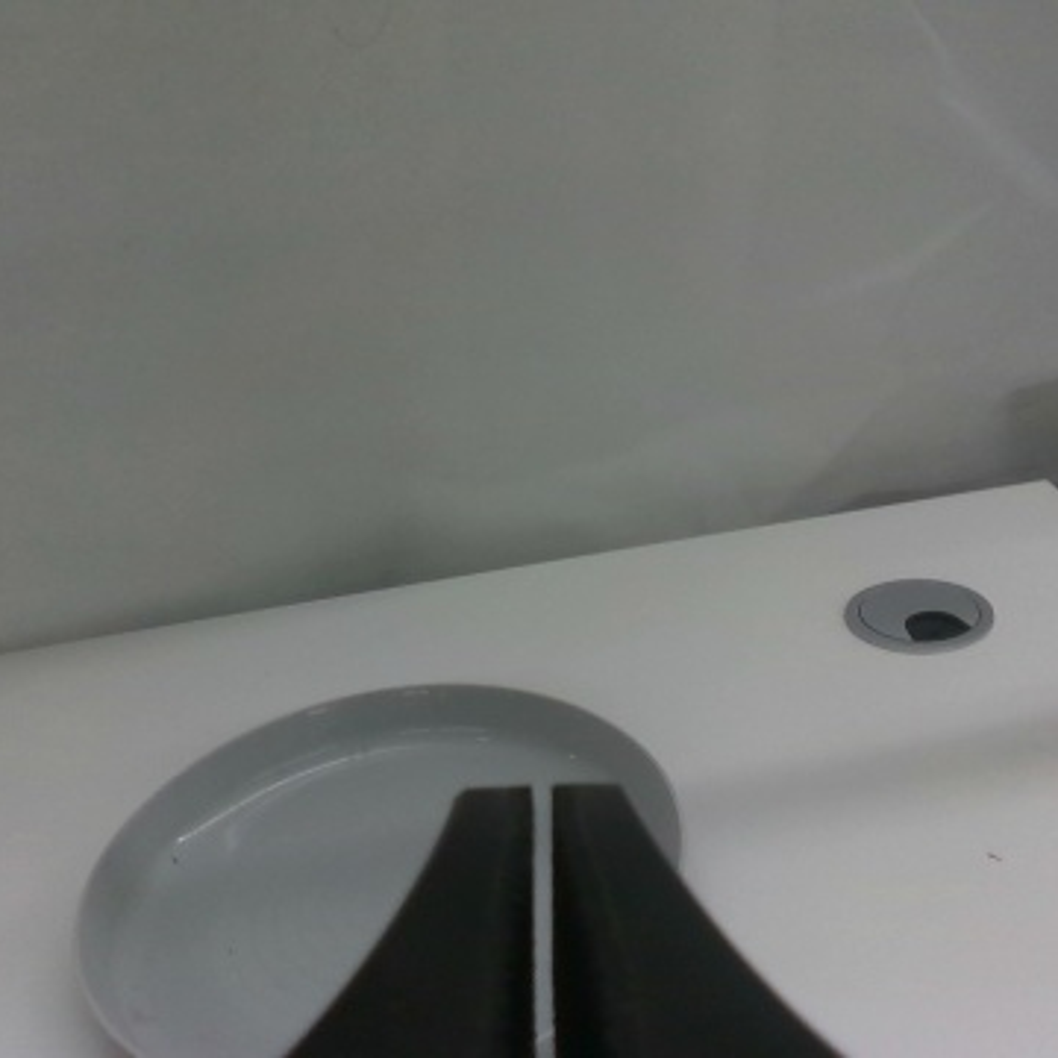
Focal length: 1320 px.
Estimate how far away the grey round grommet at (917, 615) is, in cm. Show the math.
True span ≈ 5.5 cm
Endpoints: (847, 615), (991, 615)
Span in pixels = 991 - 847 = 144 px
Distance = focal length * true span / span in pixels = 1320 * 5.5 / 144 = 50.4 cm
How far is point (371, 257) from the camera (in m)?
0.570
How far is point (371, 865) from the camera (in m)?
0.434
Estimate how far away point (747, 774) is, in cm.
45.5
